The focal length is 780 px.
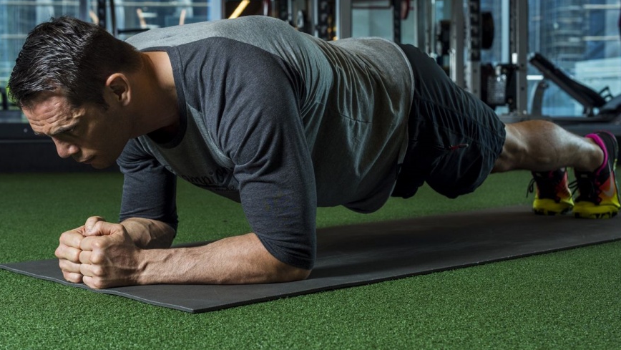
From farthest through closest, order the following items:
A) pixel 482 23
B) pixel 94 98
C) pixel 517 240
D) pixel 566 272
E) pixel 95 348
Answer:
pixel 482 23 → pixel 517 240 → pixel 566 272 → pixel 94 98 → pixel 95 348

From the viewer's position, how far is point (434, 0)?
18.6 ft

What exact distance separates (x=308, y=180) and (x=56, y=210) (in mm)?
1491

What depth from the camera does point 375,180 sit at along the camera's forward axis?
5.26 ft

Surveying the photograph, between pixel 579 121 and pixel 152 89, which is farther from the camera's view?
pixel 579 121

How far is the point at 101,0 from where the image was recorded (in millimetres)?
5707

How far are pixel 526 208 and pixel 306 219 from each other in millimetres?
1364

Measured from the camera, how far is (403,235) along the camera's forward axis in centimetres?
187

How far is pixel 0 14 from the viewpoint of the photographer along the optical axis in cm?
757

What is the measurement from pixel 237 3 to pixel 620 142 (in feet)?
28.3

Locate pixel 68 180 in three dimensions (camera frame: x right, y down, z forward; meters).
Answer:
(-1.10, 0.03, 3.51)

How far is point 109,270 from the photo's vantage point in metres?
1.21

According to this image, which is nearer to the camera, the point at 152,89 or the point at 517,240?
the point at 152,89

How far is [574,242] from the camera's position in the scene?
1.70m

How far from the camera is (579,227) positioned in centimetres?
194

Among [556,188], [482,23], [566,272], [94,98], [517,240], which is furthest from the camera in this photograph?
[482,23]

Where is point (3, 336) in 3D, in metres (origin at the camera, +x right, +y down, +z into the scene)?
(-0.39, 0.21, 0.98)

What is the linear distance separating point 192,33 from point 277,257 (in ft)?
1.29

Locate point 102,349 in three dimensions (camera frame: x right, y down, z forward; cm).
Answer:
(-25, 21, 93)

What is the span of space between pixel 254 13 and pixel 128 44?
9.58m

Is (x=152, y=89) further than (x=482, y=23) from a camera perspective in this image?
No

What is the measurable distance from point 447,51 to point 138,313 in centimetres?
473

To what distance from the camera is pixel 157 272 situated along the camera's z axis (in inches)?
49.2
